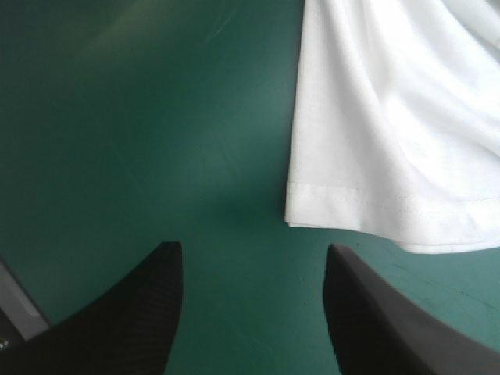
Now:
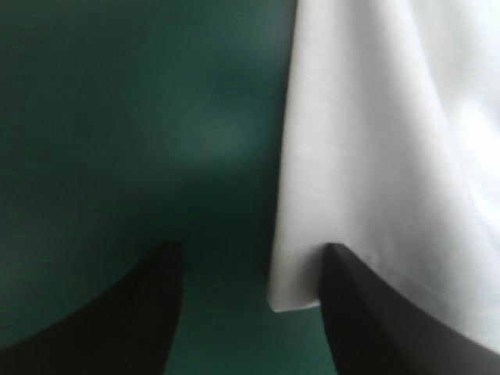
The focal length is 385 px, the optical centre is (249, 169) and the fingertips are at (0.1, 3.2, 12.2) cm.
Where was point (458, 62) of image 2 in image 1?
[386, 76]
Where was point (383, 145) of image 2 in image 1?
[350, 122]
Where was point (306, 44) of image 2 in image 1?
[305, 70]
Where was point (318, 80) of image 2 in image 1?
[312, 89]
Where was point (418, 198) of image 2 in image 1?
[370, 142]
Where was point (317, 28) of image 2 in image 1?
[311, 61]
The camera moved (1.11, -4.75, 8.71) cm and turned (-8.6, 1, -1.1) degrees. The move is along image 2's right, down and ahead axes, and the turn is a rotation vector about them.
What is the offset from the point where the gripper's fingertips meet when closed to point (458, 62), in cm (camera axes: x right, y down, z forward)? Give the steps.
In image 1: (386, 76)
Lens distortion: small
Without the rotation = (386, 76) rotated by (8.6, -1, 1.1) degrees = (387, 16)
Disparity in x = 387 - 458 = -71 px
Pixels from centre = 387 - 249 = 138 px
Depth = (focal length * move right - pixels from centre * move ahead) / disparity = (385 * 1.11 - 138 * 8.71) / (-71) = (427.35 - 1201.98) / (-71) = -774.63 / (-71) = 10.9 cm
Right of the camera = (x - centre x) * depth / focal length = (458 - 249) * 10.9 / 385 = 5.9 cm
Down from the camera = (y - centre y) * depth / focal length = (62 - 169) * 10.9 / 385 = -3.0 cm
From the fingertips = (right, down, depth) - fingertips = (5.9, -3.0, 10.9) - (0.1, 3.2, 12.2) = (5.8, -6.2, -1.3) cm
Between the fingers? no
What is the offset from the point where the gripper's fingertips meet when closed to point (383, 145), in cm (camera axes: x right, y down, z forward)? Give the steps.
In image 1: (350, 122)
Lens distortion: small
Without the rotation = (350, 122) rotated by (8.6, -1, 1.1) degrees = (347, 64)
Disparity in y = 64 - 145 = -81 px
Pixels from centre = 64 - 169 = -105 px
Depth = (focal length * move down - pixels from centre * move ahead) / disparity = (385 * (-4.75) - (-105) * 8.71) / (-81) = (-1828.75 - (-914.55)) / (-81) = -914.2 / (-81) = 11.3 cm
Right of the camera = (x - centre x) * depth / focal length = (383 - 249) * 11.3 / 385 = 3.9 cm
Down from the camera = (y - centre y) * depth / focal length = (145 - 169) * 11.3 / 385 = -0.7 cm
From the fingertips = (right, down, depth) - fingertips = (3.9, -0.7, 11.3) - (0.1, 3.2, 12.2) = (3.8, -3.9, -0.9) cm
Between the fingers? no
